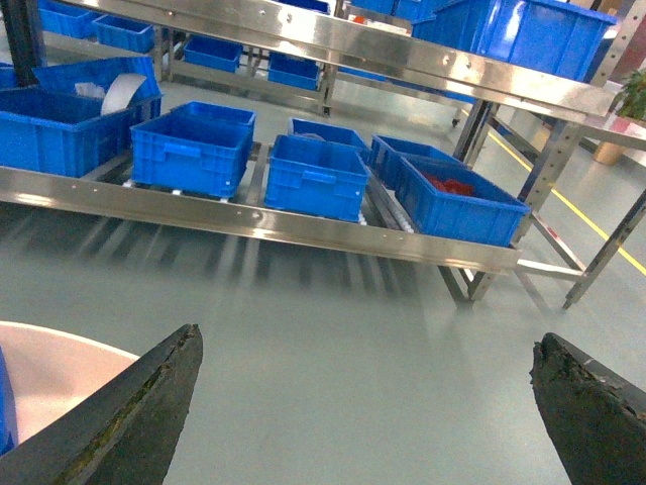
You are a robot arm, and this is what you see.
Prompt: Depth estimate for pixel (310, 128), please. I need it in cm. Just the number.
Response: 201.6

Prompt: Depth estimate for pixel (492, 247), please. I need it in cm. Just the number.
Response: 138.1

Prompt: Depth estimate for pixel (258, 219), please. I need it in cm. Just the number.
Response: 124.2

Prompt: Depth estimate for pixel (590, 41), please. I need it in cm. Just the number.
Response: 104.9

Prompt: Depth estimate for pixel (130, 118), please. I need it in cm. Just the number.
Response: 149.8

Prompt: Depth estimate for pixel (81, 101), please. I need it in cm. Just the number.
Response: 149.0

